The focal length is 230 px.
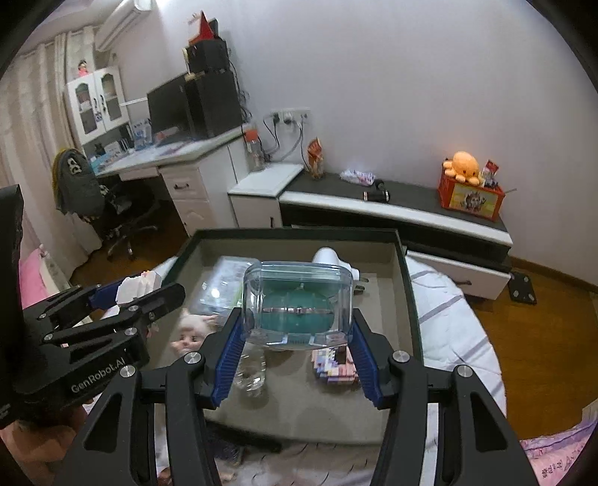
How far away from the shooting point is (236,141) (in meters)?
1.14

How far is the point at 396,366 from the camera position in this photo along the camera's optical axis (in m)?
0.07

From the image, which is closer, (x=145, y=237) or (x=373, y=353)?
(x=373, y=353)

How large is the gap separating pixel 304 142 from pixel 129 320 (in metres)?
1.33

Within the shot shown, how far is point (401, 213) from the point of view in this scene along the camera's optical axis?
914 mm

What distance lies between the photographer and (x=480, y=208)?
825mm

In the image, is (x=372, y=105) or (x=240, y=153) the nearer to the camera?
(x=372, y=105)

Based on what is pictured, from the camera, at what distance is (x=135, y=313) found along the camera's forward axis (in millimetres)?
104

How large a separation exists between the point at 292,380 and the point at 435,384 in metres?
0.17

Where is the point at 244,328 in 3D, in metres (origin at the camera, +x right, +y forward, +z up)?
(-0.022, 0.097, -0.032)

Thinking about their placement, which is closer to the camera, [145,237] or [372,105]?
[372,105]

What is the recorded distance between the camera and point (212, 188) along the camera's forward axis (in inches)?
42.46

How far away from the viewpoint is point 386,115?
3.096 feet

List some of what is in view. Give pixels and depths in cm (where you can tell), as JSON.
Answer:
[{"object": "dark jacket", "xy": [75, 179]}, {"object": "floor", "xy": [549, 336]}, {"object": "office chair", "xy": [123, 213], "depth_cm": 143.7}, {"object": "black computer tower", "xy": [212, 99], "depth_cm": 94.2}, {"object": "red box", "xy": [471, 199], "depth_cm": 82.8}, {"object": "dark monitor", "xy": [168, 102], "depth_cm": 113.2}]

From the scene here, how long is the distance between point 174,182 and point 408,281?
1201 mm

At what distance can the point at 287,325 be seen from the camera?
0.09 metres

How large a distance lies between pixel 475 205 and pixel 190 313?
1190mm

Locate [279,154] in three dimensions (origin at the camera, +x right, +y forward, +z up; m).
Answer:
(-0.097, 1.326, 0.627)
